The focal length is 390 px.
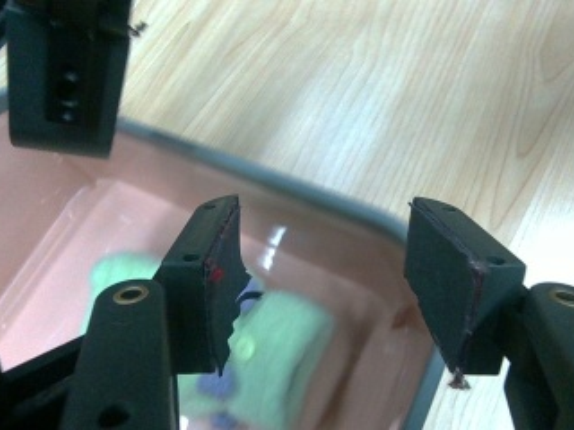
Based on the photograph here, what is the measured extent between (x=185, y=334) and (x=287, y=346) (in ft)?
0.328

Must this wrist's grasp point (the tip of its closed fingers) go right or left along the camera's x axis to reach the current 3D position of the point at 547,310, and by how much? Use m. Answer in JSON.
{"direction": "right", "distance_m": 0.034}

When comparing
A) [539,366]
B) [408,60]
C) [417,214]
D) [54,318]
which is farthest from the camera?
[408,60]

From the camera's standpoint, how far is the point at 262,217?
7.59 inches

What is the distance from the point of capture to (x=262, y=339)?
17.4cm

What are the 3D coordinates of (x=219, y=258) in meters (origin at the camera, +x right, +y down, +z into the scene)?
(-0.015, 0.010, 0.086)

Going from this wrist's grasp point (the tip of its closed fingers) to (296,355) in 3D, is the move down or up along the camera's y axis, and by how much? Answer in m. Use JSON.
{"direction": "down", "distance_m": 0.053}

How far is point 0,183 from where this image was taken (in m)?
0.239

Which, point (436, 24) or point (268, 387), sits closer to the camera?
point (268, 387)

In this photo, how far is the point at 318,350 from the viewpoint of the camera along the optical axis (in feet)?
0.568

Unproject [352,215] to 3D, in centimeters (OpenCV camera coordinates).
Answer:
(2.4, 0.0, 14.6)

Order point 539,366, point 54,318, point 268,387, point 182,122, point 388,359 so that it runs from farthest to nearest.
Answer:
point 182,122 → point 54,318 → point 388,359 → point 268,387 → point 539,366

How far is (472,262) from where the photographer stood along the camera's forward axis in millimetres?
75

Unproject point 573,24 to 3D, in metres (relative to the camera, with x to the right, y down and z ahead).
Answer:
(0.190, -0.127, 0.256)

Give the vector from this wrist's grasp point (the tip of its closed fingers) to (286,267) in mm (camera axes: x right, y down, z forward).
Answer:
(-11, 23, 115)

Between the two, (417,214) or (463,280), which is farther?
(417,214)

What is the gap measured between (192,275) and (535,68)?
270 mm

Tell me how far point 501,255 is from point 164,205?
228mm

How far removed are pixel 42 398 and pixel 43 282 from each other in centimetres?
23.6

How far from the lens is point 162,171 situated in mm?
208

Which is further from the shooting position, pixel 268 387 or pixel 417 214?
pixel 268 387

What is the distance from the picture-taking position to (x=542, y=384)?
0.206 feet

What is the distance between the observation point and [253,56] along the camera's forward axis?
12.15 inches

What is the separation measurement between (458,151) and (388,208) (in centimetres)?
5.7

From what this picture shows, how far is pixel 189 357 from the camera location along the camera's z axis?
8.0cm

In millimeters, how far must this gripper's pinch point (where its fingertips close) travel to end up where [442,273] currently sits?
37

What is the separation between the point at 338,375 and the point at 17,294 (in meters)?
0.218
